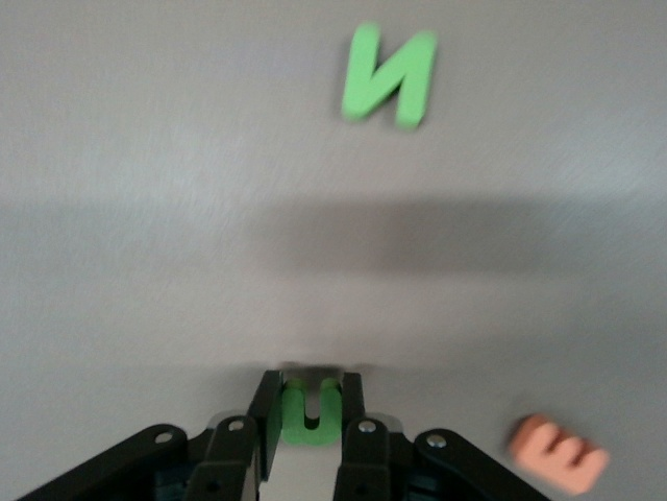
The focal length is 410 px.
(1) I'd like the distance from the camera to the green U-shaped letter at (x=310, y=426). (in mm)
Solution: 158 millimeters.
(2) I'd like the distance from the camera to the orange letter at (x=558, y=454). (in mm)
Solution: 156 millimeters.
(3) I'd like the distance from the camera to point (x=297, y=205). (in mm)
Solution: 154 millimeters.
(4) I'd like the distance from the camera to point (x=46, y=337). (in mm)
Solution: 163 millimeters.
